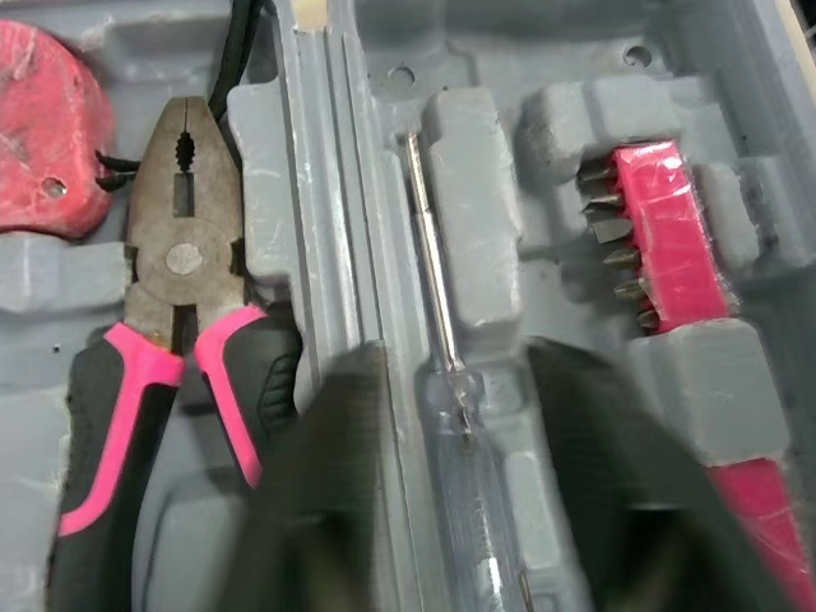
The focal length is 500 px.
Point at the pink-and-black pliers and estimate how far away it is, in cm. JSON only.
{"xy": [185, 216], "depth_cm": 11.6}
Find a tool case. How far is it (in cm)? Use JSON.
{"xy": [519, 89], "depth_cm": 13.9}
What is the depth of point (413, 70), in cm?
13.6
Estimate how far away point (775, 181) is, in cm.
12.4
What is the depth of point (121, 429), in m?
0.101
